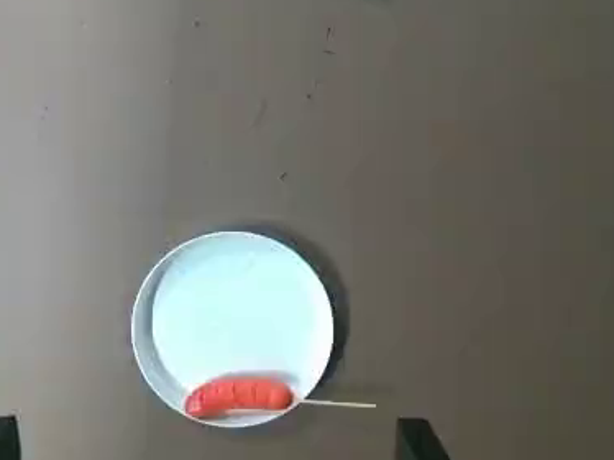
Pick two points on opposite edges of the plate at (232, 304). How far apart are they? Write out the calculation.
True size ≈ 18.4 cm
Edge pixels: (132, 330), (332, 330)
Size in the image = 332 − 132 = 200 px
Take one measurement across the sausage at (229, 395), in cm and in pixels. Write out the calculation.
True size ≈ 9.6 cm
Edge pixels: (185, 400), (290, 389)
Size in the image = √((290 − 185)² + (400 − 389)²) = 106 px
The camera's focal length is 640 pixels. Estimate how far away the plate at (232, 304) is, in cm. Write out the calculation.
Distance from the camera = focal length × true size ÷ size in the image = 640 × 18.4 ÷ 200 = 58.9 cm
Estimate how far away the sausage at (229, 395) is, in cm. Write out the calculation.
Distance from the camera = focal length × true size ÷ size in the image = 640 × 9.6 ÷ 106 = 58.0 cm
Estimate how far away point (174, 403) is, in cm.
58.9
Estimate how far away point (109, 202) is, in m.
0.586
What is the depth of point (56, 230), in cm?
58.8
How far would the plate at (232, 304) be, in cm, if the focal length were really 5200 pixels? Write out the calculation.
Distance from the camera = focal length × true size ÷ size in the image = 5200 × 18.4 ÷ 200 = 478.4 cm
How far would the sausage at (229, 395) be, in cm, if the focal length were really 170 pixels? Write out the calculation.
Distance from the camera = focal length × true size ÷ size in the image = 170 × 9.6 ÷ 106 = 15.4 cm
